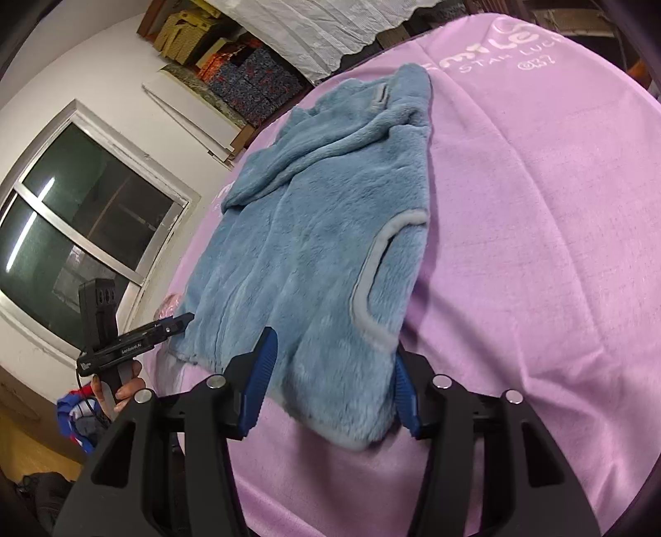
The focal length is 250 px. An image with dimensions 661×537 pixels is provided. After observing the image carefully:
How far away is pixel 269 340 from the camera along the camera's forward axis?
4.32 inches

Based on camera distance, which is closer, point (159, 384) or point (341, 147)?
point (341, 147)

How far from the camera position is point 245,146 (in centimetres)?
153.4

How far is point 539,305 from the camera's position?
0.264ft

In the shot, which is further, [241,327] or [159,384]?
[159,384]

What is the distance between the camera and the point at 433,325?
11.1cm

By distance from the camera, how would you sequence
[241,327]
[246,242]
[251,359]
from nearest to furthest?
[251,359]
[241,327]
[246,242]

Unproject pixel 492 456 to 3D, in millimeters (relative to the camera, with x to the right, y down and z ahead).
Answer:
(50, 56, 49)

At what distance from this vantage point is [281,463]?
0.384 ft

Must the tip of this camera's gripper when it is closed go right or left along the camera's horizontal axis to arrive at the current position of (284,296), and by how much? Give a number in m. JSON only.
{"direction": "left", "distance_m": 0.030}

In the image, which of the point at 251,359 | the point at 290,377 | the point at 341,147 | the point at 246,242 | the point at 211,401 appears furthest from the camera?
the point at 246,242

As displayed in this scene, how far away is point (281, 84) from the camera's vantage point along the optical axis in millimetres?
1219

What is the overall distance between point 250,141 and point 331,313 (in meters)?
1.722

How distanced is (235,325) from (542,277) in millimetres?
209

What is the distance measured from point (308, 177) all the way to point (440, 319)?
0.189 meters

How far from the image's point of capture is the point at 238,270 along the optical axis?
0.819 feet

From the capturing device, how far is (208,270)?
311 millimetres

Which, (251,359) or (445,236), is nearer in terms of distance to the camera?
(251,359)

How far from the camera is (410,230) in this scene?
0.121m

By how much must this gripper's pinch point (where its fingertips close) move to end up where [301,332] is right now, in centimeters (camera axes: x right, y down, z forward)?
(-1.6, -0.2, 1.0)

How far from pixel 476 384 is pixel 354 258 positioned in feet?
0.291

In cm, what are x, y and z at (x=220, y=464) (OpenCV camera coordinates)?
(-2.6, 4.6, 4.3)

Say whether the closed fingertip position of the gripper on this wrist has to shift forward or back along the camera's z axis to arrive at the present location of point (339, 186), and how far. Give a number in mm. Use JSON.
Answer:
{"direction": "forward", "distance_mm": 64}

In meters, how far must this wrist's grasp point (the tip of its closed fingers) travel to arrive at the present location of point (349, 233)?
0.065

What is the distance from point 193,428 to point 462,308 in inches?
4.57

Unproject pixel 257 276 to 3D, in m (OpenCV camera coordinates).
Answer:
(-0.059, 0.004, 0.209)
